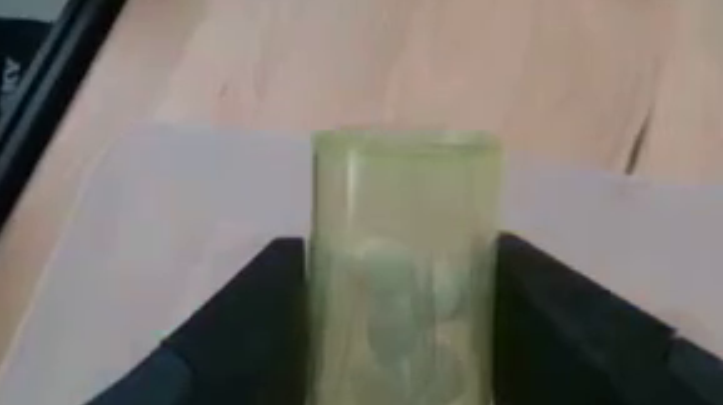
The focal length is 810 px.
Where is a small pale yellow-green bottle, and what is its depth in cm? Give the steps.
Pixel: (404, 326)
Endpoints: (308, 358), (491, 358)
Apparent size = 491 - 308 = 183 px
Physical size ≈ 2.0 cm
Depth = focal length · physical size / apparent size = 810 · 2.0 / 183 = 8.9 cm
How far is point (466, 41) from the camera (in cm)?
30.2
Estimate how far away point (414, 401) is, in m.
0.084
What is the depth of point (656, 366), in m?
0.069
